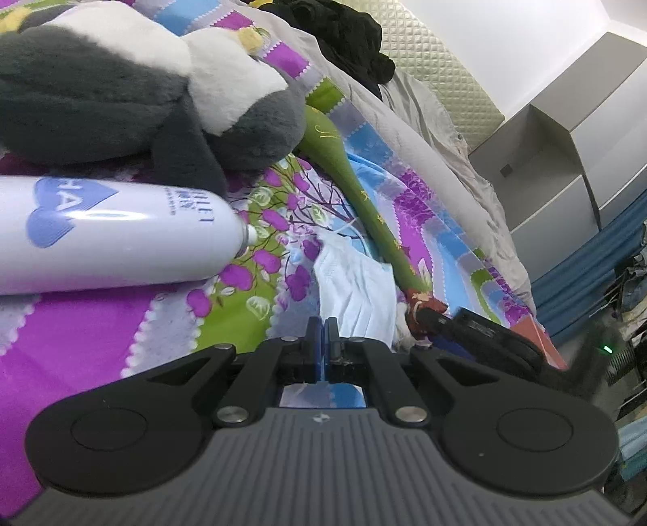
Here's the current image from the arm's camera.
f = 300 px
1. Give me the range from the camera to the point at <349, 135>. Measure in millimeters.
492
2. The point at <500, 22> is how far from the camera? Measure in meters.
1.233
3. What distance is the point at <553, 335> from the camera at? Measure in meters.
1.793
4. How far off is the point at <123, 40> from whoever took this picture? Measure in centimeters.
11.7
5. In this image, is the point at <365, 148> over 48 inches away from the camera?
Nope
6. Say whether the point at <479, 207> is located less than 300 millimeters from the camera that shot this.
Nope
